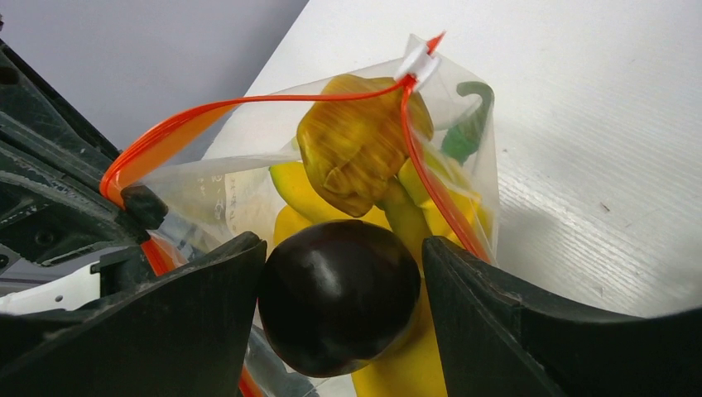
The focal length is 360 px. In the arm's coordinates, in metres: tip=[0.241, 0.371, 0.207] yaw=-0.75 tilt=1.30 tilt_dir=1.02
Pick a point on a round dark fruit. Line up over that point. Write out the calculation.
Round dark fruit: at (339, 298)
Going straight down, the gripper lands at: (342, 240)
Offset right in the picture ≈ 0.012 m
Offset up in the picture ≈ -0.026 m
Picture right, in the arm's axes = (cos(yaw), sin(yaw)) = (cos(-0.75), sin(-0.75)) = (0.732, -0.682)
Picture up, in the arm's axes = (-sin(yaw), cos(yaw)) = (0.682, 0.732)
Move = offset right * picture right + offset up * picture up = 0.012 * (0.732, -0.682) + (-0.026) * (0.682, 0.732) = (-0.009, -0.027) m
Goal = tip + move = (0.241, 0.371) + (-0.009, -0.027) = (0.232, 0.344) m
Distance to move = sqrt((-0.009)^2 + (-0.027)^2) = 0.028 m
Lined up to begin with (within 0.02 m)? 0.028 >= 0.02, so no
